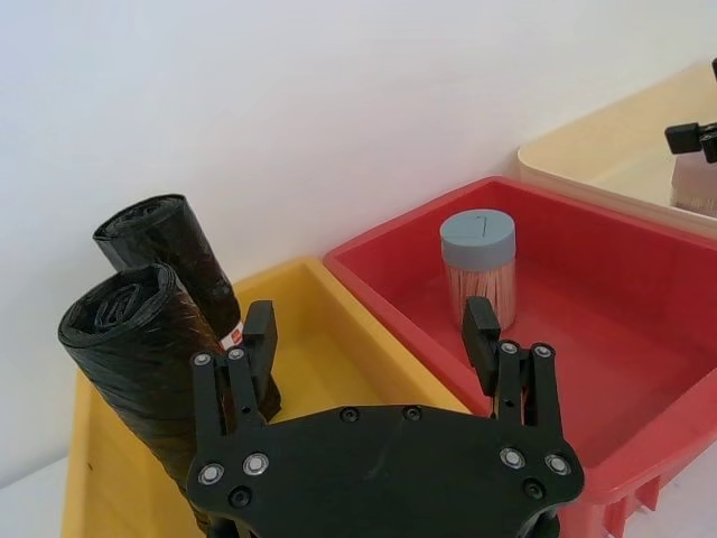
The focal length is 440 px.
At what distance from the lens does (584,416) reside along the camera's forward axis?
26.3 centimetres

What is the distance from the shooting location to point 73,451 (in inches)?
9.25

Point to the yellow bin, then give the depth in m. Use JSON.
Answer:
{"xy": [336, 293], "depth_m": 0.304}

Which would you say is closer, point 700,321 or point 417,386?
point 417,386

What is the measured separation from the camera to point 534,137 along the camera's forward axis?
0.45 meters

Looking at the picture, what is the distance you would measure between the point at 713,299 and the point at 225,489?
289 mm

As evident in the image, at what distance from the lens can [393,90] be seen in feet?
1.14

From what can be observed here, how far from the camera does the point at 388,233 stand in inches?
14.07

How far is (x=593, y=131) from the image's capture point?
48.2 centimetres

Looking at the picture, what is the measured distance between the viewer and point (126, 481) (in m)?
0.26

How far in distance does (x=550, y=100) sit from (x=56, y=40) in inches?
16.30

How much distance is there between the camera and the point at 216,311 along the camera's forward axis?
0.26 metres

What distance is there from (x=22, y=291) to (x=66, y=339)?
6.76 inches

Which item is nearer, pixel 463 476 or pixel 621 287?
pixel 463 476

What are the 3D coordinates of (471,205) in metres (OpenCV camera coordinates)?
(0.101, -0.058, 0.392)

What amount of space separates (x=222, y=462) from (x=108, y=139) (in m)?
0.23

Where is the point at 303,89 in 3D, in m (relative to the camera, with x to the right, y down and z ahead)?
(-0.039, -0.129, 0.311)

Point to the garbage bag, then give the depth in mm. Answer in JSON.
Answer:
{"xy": [124, 335], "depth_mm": 144}

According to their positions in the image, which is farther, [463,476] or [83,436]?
[83,436]
